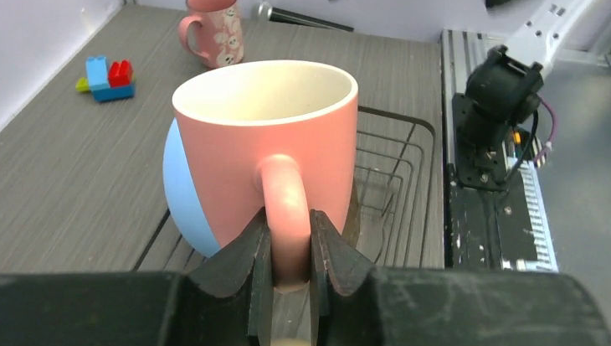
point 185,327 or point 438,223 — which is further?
point 438,223

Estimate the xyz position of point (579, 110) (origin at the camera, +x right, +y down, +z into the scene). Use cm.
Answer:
(47.1, -10.8, 62.6)

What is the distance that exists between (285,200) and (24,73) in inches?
28.72

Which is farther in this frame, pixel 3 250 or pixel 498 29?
pixel 498 29

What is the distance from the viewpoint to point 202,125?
13.4 centimetres

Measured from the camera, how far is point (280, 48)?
0.72 metres

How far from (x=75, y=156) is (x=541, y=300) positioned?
63.8 cm

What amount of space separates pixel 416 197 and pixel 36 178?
0.55 metres

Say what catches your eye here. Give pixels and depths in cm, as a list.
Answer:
- speckled pink mug (216, 33): 61.0 cm
- plain pink mug (268, 137): 13.0 cm
- red-blue toy block (113, 77): 59.9 cm

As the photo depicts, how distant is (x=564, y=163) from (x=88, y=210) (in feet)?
2.30

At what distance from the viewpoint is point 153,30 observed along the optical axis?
755 mm

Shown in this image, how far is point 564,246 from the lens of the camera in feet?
1.54

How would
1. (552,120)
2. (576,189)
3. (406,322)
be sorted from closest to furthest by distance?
(406,322), (576,189), (552,120)

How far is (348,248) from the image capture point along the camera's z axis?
99 mm

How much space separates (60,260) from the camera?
1.457ft

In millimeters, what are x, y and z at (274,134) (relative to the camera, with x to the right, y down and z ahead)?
(-11, -14, 130)

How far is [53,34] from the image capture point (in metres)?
0.67

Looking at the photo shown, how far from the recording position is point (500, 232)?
0.48 metres
